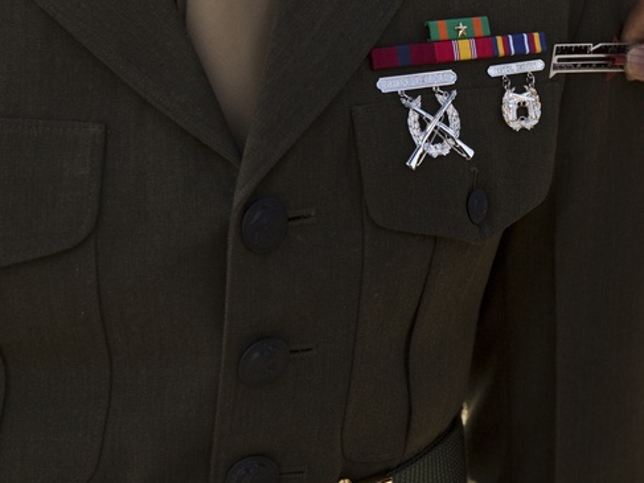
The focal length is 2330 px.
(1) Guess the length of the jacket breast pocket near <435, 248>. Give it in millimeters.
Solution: around 223 millimeters
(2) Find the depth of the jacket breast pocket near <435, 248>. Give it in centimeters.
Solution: around 128.2 centimeters
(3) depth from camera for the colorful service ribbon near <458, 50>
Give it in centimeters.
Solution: around 130.1 centimeters
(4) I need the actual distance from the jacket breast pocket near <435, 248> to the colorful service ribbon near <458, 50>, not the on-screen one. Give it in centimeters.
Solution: around 11.1 centimeters
